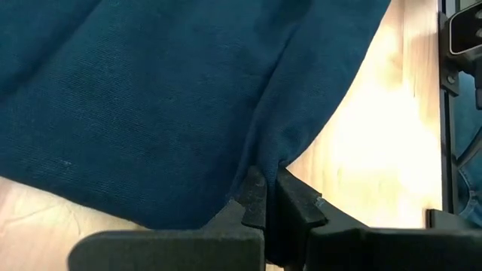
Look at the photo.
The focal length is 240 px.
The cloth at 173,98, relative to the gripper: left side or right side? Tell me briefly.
The answer is left.

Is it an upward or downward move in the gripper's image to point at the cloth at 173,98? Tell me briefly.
Up, toward the cloth at 173,98.

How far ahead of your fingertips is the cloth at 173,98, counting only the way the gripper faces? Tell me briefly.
Approx. 1.0 cm.

